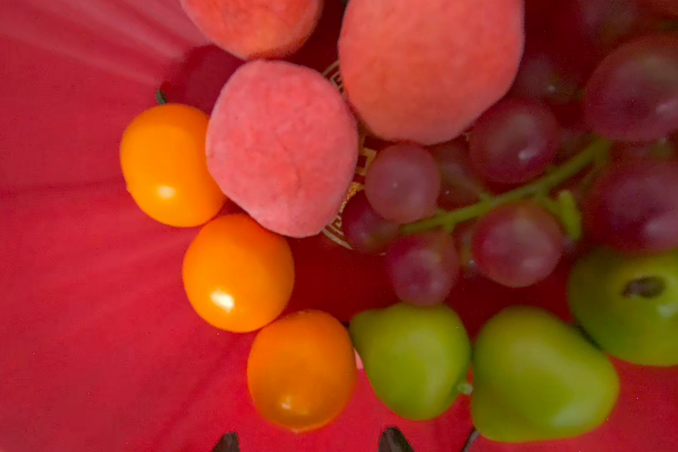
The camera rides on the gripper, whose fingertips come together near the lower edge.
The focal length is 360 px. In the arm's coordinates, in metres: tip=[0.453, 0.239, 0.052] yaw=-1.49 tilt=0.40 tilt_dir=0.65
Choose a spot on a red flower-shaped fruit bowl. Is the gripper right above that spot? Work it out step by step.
Red flower-shaped fruit bowl: pixel (7, 208)
Where the gripper would land: (309, 439)
Error right in the image: about -0.082 m
Error up in the image: about 0.060 m
Image right, in the arm's axes = (cos(yaw), sin(yaw)) = (cos(-1.49), sin(-1.49)) = (0.081, -0.997)
Image up, in the arm's axes = (-sin(yaw), cos(yaw)) = (0.997, 0.081)
Move = error right * image right + error up * image up = -0.082 * (0.081, -0.997) + 0.060 * (0.997, 0.081) = (0.053, 0.087) m
Goal = tip + move = (0.453, 0.239) + (0.053, 0.087) = (0.506, 0.326) m
Length of the move = sqrt(0.053^2 + 0.087^2) = 0.102 m
Lined up (within 0.02 m)? 0.102 >= 0.02, so no
